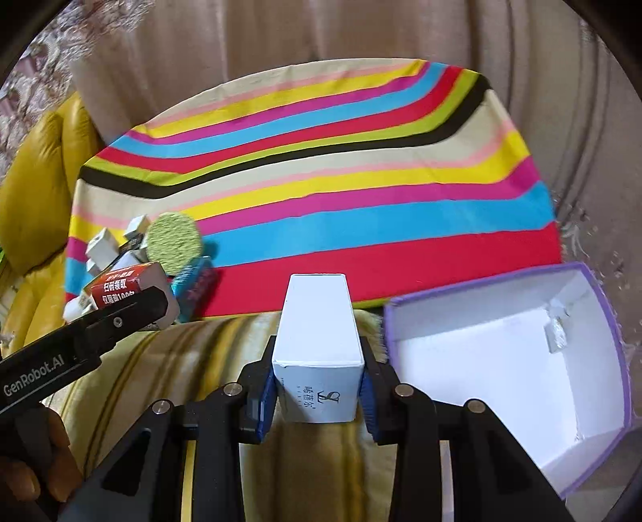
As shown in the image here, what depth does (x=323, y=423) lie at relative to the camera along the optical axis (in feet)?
0.380

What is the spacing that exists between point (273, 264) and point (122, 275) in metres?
0.162

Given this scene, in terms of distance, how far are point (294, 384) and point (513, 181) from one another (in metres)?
0.405

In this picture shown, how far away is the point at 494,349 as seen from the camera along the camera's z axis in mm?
254

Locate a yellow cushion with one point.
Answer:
(36, 168)

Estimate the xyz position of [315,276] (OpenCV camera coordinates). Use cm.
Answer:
(-0.1, -0.1, 15.3)

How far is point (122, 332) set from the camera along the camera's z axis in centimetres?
9.3

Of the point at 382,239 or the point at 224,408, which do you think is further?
the point at 382,239

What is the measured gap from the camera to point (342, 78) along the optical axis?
1.545 ft

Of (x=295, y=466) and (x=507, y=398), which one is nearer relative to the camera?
(x=295, y=466)

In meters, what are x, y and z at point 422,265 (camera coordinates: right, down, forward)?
(0.105, -0.012, 0.230)

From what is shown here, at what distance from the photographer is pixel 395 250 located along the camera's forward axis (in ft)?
0.809

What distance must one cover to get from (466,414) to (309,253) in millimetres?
221

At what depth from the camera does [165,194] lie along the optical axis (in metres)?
0.436

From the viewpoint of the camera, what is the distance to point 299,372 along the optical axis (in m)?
0.091

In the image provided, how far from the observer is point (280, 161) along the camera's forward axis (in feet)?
1.339

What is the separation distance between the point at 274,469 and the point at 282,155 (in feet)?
1.534

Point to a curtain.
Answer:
[321,36]

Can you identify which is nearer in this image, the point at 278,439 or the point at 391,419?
the point at 391,419

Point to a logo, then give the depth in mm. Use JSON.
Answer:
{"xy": [329, 397], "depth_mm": 97}
